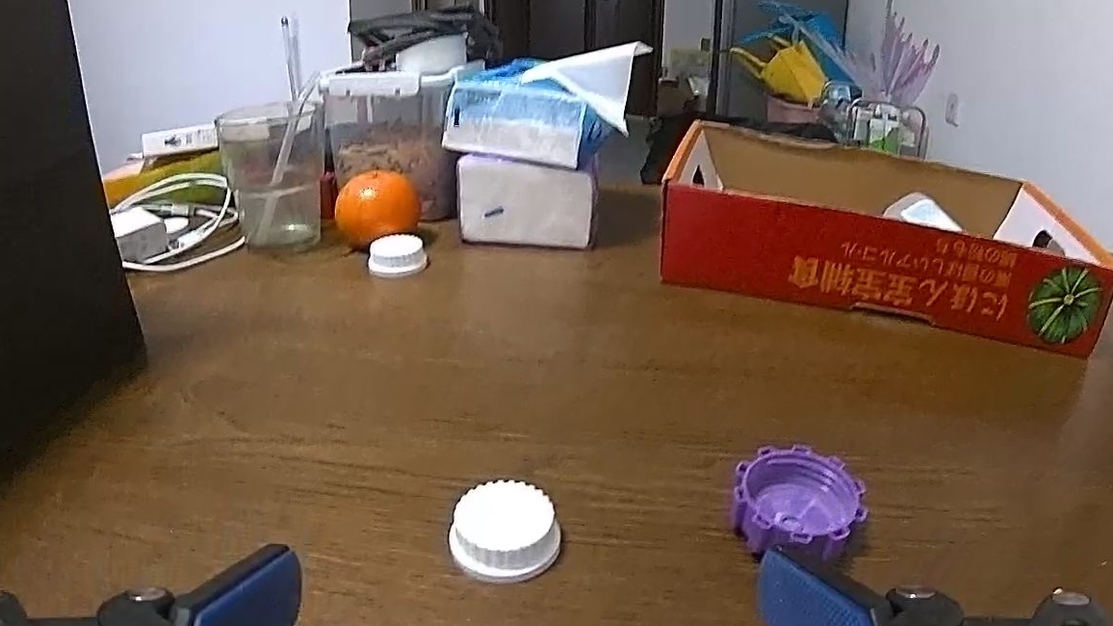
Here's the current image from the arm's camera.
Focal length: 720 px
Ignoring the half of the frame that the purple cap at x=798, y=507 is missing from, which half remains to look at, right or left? Right
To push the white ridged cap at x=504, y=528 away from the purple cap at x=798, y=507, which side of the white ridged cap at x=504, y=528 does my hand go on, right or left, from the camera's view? Right
